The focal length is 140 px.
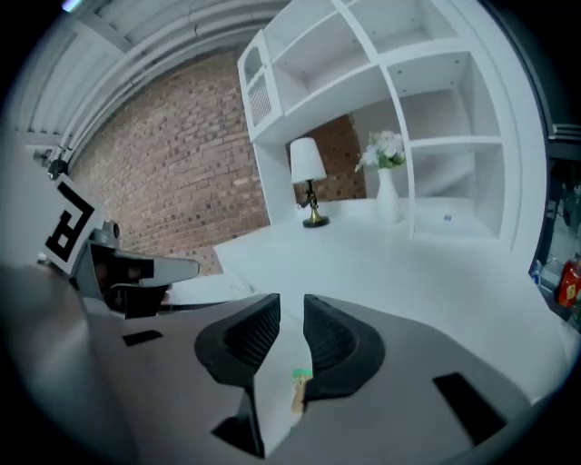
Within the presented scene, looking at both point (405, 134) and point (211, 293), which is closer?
point (405, 134)

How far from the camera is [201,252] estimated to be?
1103 millimetres

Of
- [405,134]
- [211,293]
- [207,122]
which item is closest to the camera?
[405,134]

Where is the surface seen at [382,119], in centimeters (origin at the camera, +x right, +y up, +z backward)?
(66.3, 79.7, -73.6)

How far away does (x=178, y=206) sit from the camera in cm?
98.4

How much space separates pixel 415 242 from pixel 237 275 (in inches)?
20.86

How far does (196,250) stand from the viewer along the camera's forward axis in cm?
109.5

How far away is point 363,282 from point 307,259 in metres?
0.162

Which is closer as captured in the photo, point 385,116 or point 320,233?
point 320,233

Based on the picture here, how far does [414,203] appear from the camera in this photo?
0.973 ft

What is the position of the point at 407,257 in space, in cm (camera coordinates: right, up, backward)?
(25.9, -6.4, -25.3)

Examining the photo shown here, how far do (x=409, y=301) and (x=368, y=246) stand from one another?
0.205m

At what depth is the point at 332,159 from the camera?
1000 mm

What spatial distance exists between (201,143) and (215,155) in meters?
0.178

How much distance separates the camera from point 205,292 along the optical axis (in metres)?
1.195

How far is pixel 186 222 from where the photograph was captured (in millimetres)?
1026

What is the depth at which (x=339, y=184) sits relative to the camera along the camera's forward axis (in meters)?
1.057
